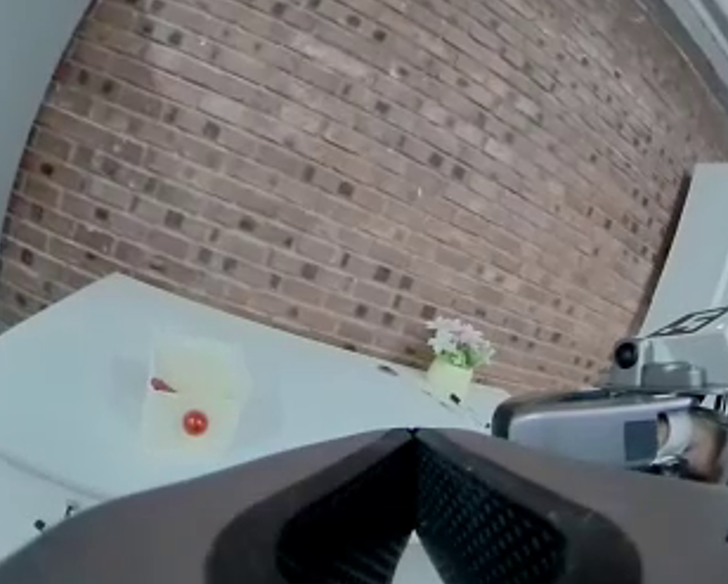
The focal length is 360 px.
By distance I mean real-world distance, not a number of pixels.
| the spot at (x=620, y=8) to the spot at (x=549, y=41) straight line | 0.464m |
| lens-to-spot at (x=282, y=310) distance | 0.941m |
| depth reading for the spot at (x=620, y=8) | 0.891m |
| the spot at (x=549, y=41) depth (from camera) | 0.882m |
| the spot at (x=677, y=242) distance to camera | 1.116m |
